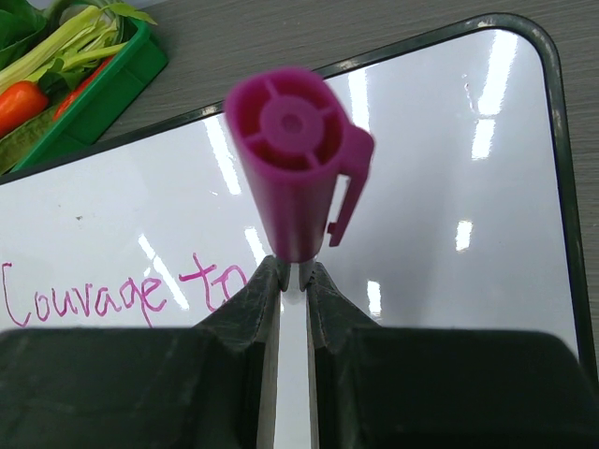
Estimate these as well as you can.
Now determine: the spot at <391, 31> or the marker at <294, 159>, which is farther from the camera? The spot at <391, 31>.
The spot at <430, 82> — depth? Approximately 14.7 centimetres.
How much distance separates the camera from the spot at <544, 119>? Approximately 13.7 centimetres.
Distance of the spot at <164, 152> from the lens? Approximately 19.5 centimetres.
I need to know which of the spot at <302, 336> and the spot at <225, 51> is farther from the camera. The spot at <225, 51>.
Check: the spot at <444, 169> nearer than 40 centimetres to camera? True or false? True.
